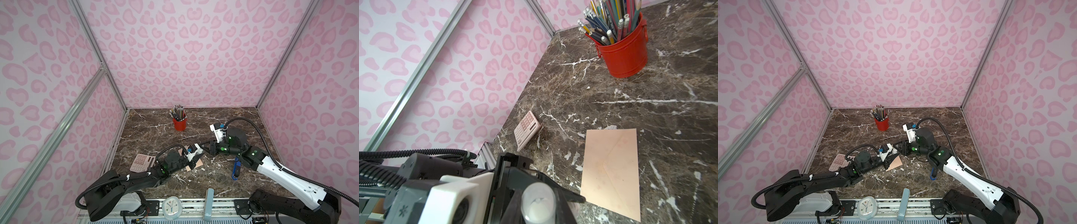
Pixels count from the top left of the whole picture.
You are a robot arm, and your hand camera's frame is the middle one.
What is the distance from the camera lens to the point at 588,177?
0.305 meters

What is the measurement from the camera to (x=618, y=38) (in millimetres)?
264

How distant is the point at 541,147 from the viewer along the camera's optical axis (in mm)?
444

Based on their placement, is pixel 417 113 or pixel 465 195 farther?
pixel 417 113

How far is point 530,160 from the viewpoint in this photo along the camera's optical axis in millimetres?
190

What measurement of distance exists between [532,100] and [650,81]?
41.8 cm

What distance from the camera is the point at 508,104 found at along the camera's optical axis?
2.486 ft

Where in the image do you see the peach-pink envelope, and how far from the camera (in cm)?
[612,171], 27.9 cm

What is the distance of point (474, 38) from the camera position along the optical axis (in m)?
0.585

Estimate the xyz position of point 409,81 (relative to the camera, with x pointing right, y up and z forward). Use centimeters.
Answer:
(-48.9, 10.9, 47.7)

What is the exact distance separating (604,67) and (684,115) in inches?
9.04

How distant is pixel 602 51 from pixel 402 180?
39.4 cm

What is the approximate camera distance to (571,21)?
0.648 metres

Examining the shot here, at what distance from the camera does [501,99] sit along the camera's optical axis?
72.4 cm

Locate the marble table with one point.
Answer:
(592, 92)

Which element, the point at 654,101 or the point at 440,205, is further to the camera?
the point at 654,101

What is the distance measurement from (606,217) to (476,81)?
0.675m

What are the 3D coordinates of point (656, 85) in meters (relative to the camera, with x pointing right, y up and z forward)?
(0.270, 0.058, 0.295)
